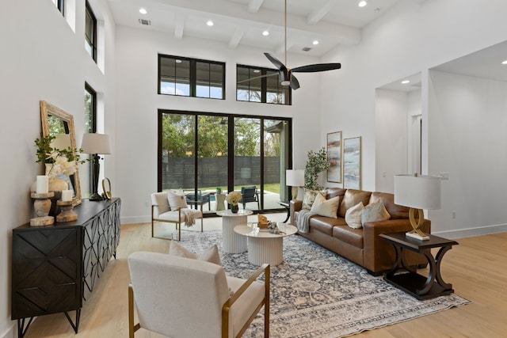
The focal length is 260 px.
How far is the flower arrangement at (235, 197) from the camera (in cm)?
427.0
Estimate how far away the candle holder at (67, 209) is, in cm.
234.4
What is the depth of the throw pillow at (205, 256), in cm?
180.3
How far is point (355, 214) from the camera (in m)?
3.658
